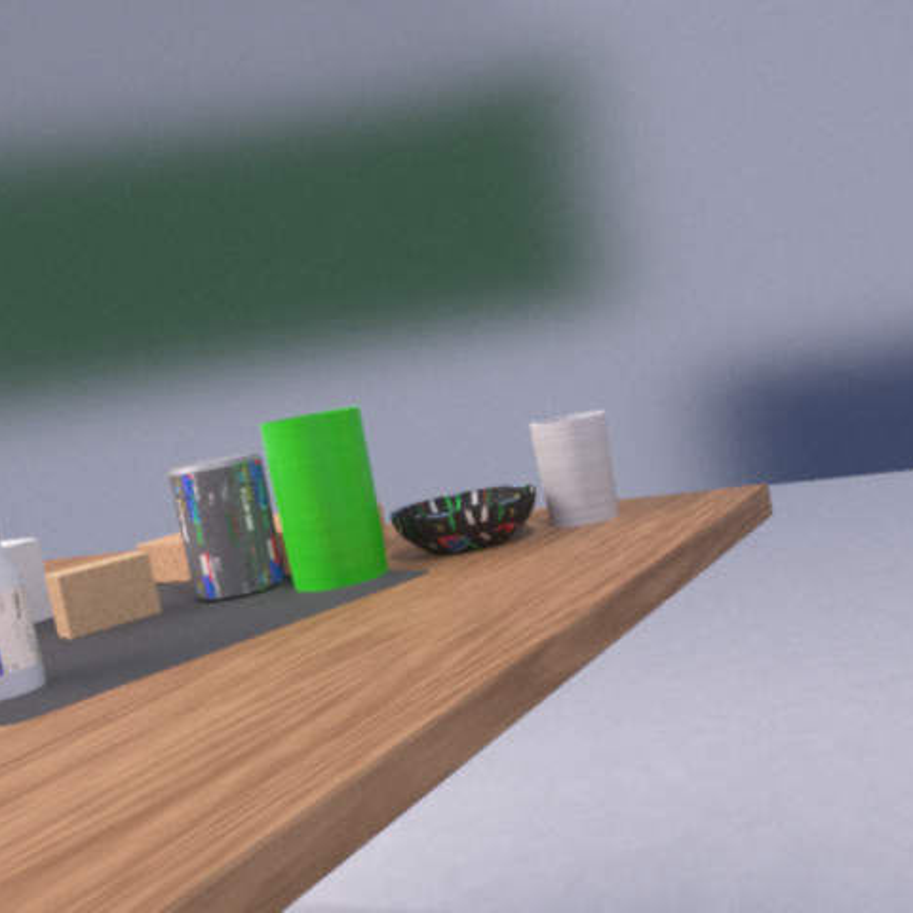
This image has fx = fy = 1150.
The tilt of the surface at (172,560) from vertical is 0 degrees.
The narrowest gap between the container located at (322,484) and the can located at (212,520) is 16 mm.
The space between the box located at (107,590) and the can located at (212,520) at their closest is 28 mm.
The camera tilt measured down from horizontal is 5 degrees.
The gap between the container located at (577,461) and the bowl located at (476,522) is 10 mm.
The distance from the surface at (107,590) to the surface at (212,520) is 94 mm.
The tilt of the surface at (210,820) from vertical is 90 degrees.
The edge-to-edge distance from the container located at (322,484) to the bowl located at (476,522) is 13 mm.
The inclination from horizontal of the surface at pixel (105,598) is 90 degrees.
